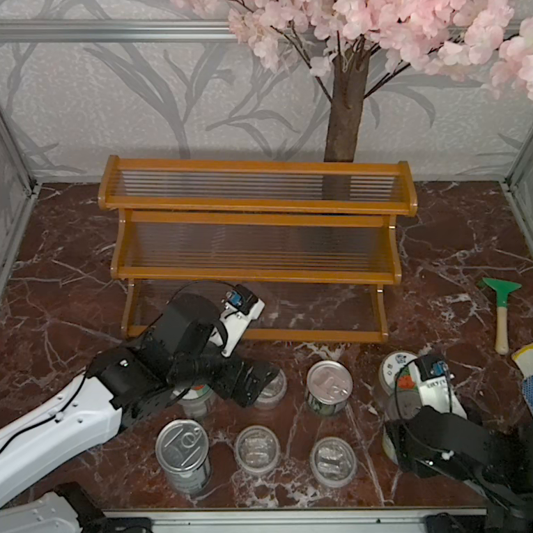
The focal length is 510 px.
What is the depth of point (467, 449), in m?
0.523
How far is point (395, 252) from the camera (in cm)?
88.4
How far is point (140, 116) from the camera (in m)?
1.141
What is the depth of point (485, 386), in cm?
90.7
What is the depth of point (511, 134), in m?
1.183
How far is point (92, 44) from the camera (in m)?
1.002
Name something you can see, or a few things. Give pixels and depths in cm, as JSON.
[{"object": "green silver-top tin can", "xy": [329, 382], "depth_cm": 85.4}, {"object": "tall jar strawberry lid", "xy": [202, 402], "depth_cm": 82.4}, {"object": "green white tin can", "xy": [183, 447], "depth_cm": 73.5}, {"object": "orange wooden three-tier shelf", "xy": [314, 241], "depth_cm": 113.0}, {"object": "green scraper wooden handle", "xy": [504, 290], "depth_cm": 100.3}]
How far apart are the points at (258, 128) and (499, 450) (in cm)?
81.2
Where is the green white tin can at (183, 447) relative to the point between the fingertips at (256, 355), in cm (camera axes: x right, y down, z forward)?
-10.6, 11.8, -5.5
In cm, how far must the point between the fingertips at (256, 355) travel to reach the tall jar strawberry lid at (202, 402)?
12.5
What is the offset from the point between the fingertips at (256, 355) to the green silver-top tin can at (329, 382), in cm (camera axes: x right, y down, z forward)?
12.2, 6.2, 6.4
